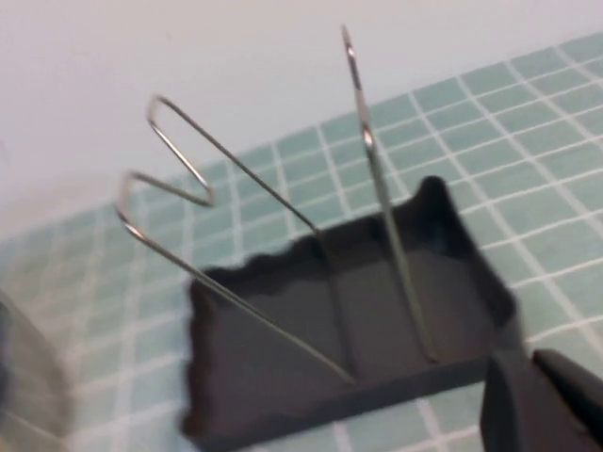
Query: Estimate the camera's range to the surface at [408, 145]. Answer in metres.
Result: roughly 0.513 metres
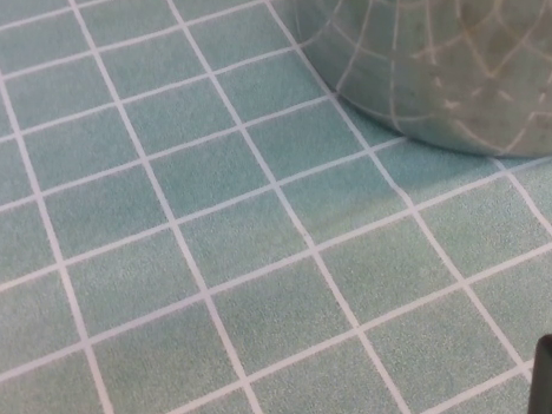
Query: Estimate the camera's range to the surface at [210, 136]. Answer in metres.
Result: roughly 0.336 metres
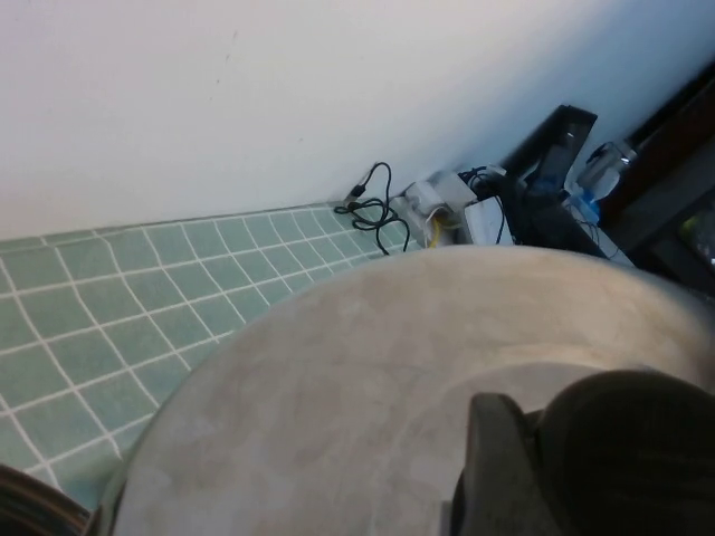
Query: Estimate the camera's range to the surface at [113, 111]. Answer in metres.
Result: roughly 0.434 metres
